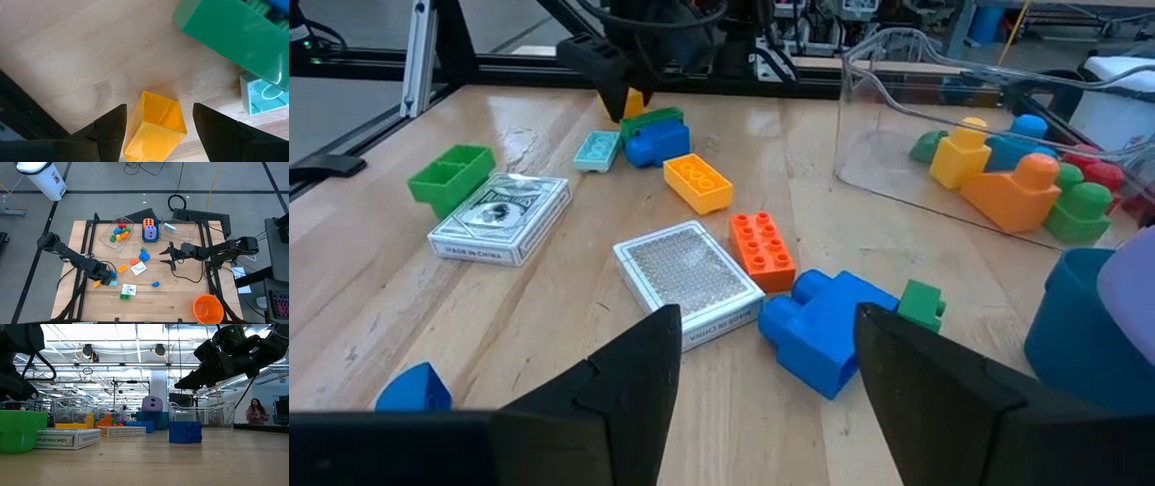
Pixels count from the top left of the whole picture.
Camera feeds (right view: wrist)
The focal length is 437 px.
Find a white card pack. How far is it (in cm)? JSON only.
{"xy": [685, 274], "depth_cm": 28.1}
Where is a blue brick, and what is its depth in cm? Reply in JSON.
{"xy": [827, 324], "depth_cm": 23.5}
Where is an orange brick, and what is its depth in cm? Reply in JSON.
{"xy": [762, 249], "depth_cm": 30.2}
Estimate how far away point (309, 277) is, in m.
0.293
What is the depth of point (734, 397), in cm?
23.4
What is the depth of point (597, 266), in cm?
31.2
